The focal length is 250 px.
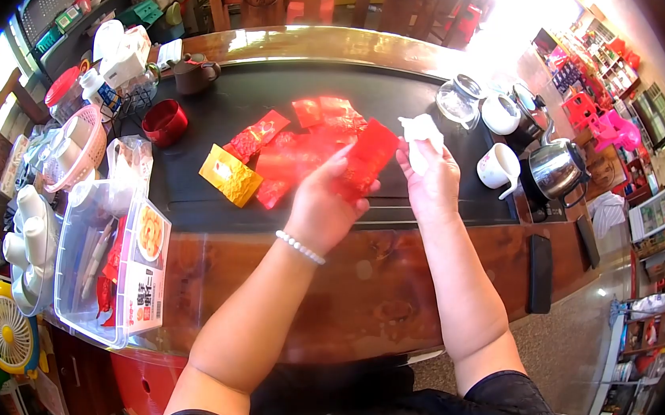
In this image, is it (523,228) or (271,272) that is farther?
(523,228)

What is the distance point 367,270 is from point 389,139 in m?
0.180

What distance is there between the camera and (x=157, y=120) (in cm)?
37.2

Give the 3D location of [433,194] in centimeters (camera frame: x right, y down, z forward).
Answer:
(12.6, -1.7, 28.9)

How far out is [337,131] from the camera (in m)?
0.382

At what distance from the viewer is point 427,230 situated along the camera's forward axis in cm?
30.5

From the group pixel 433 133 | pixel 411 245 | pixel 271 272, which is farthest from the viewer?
pixel 411 245

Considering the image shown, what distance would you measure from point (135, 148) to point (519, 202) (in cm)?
76.6

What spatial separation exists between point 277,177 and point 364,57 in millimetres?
4468

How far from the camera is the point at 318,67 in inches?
38.49

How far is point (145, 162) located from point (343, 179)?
0.341 meters

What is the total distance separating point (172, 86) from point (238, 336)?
23.36 inches

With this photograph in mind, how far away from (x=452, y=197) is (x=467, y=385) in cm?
24.9

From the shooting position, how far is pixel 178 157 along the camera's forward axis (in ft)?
1.275

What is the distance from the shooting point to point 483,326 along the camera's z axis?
9.36 inches

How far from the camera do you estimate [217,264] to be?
314mm

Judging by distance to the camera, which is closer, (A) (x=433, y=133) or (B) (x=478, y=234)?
(A) (x=433, y=133)

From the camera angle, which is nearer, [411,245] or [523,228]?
[411,245]

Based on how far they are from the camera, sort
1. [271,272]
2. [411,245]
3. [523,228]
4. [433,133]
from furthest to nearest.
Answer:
1. [523,228]
2. [411,245]
3. [433,133]
4. [271,272]

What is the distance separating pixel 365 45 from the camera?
145.67 inches

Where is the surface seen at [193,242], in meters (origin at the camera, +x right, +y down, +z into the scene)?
(-0.233, 0.057, 0.364)

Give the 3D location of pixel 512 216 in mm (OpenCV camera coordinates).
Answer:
(374, 15, 408)

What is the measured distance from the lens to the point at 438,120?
0.480m
